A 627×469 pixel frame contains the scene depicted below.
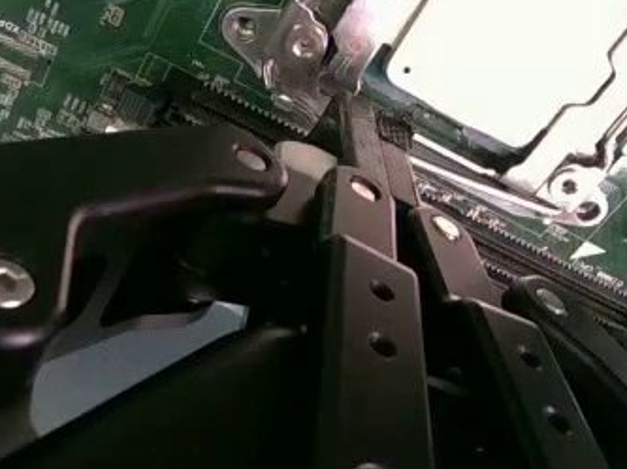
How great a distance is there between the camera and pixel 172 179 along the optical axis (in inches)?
3.82

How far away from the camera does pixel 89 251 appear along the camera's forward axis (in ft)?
0.289

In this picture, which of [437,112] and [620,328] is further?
[620,328]

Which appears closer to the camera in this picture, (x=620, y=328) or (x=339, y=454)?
(x=339, y=454)

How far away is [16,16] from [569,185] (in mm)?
130

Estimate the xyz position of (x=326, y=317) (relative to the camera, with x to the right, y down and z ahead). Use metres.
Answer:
(0.001, 0.009, 0.085)

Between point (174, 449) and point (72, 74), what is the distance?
116mm

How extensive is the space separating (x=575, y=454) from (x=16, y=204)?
0.066m

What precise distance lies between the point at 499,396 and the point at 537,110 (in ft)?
0.293

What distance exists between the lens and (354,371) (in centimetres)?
7.8

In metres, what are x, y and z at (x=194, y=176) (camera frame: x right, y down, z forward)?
(-0.016, -0.008, 0.100)

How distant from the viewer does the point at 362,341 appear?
0.273ft

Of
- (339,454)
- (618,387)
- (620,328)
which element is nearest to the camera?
(339,454)

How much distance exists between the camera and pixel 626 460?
0.100m

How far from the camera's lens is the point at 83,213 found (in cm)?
8.4

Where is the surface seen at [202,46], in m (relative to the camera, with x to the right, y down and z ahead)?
(-0.024, -0.041, 0.159)

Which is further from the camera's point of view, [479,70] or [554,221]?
[554,221]

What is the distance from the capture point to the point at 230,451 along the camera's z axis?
72 millimetres

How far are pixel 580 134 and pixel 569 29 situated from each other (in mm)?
25

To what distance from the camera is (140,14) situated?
0.509 feet

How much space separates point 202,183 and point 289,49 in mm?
62

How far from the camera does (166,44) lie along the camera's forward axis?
159 mm

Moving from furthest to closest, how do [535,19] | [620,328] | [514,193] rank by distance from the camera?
1. [620,328]
2. [514,193]
3. [535,19]
